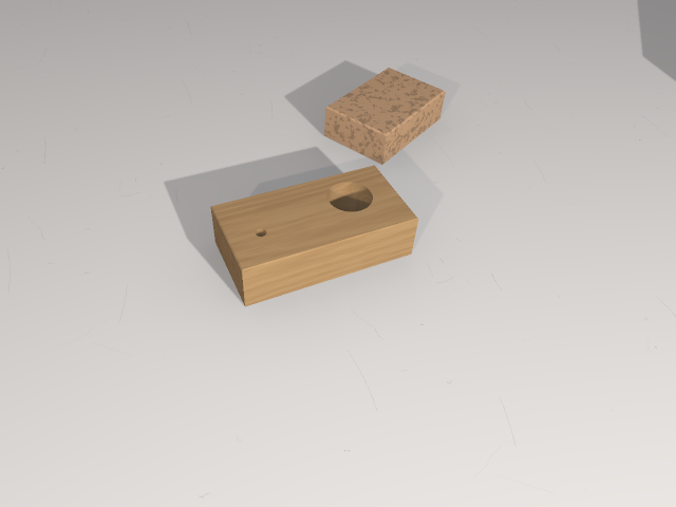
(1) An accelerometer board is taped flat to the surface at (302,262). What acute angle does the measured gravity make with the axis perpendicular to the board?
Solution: ~90 degrees
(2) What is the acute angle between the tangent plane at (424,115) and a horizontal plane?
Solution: ~89 degrees
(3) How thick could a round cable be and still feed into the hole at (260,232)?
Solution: ~0.5 centimeters
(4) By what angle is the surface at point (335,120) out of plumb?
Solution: ~0 degrees
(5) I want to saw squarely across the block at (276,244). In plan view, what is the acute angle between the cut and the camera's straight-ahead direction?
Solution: ~25 degrees
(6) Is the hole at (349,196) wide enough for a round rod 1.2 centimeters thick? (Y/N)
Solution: Y
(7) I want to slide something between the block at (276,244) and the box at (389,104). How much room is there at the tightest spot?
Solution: ~2.9 centimeters
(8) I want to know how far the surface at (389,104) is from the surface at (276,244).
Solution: ~12.4 centimeters
